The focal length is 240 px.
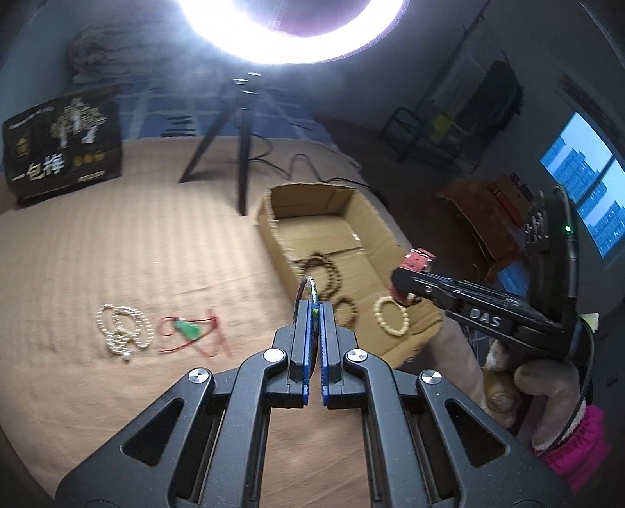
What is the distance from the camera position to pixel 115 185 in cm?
27.6

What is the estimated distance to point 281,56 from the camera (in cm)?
22.3

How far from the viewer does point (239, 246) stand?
312mm

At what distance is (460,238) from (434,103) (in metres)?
1.063

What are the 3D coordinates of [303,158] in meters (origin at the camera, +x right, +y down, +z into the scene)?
(-0.022, -0.194, 0.511)

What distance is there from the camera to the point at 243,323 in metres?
0.250

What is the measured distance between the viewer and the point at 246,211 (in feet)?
1.162

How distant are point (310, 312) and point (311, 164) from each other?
0.452 m

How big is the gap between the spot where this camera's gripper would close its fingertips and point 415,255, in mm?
123

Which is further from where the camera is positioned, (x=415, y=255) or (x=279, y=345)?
(x=415, y=255)

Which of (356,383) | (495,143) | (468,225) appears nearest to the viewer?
(356,383)

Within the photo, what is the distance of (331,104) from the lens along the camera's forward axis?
1.642 meters

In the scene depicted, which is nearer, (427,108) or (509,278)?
(509,278)

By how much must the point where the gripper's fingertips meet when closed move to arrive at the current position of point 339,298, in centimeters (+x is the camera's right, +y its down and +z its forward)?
(3.5, 3.4, 18.1)

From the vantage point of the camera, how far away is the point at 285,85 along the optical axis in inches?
36.88

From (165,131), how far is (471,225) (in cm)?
171.9

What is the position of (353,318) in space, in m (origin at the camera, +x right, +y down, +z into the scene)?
(0.053, 0.093, 0.300)

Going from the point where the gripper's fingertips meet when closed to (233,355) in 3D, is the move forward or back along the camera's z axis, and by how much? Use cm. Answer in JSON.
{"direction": "forward", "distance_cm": 9.2}

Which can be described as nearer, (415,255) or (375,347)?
(415,255)

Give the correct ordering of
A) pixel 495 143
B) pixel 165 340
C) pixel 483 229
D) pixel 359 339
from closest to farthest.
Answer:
pixel 165 340 < pixel 359 339 < pixel 483 229 < pixel 495 143

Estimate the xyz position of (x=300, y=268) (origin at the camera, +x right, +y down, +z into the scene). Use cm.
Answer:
(-1.6, 2.9, 31.4)

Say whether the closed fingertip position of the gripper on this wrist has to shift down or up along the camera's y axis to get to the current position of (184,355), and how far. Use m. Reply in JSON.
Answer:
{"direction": "down", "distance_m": 0.076}

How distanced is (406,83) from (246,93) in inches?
79.95

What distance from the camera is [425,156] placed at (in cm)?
217.0

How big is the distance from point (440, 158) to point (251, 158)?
2.741 m

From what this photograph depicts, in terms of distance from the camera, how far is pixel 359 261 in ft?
1.232

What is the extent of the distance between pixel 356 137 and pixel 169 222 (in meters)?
1.682
